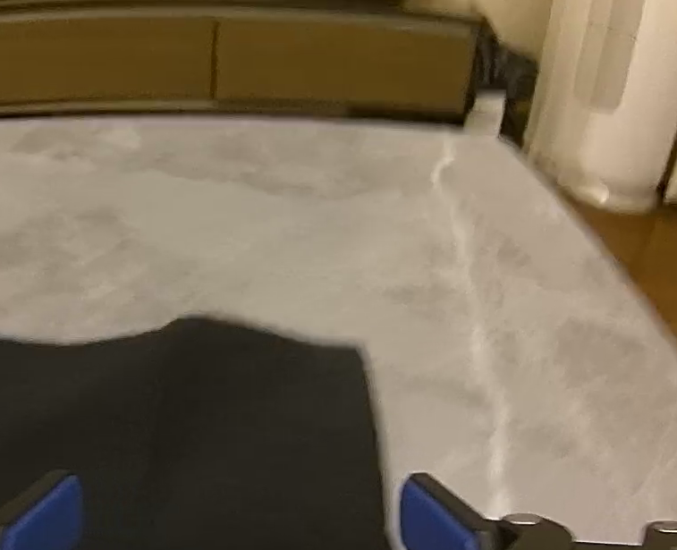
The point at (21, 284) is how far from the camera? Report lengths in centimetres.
Approximately 33.2 centimetres
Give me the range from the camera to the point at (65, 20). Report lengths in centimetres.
Approximately 128.4 centimetres
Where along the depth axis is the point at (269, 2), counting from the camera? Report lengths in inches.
Approximately 55.7 inches
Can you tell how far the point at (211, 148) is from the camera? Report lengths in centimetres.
Approximately 50.4 centimetres
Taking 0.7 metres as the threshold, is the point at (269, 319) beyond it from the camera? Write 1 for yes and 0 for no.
0
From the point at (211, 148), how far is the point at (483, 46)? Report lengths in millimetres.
Approximately 1317 millimetres
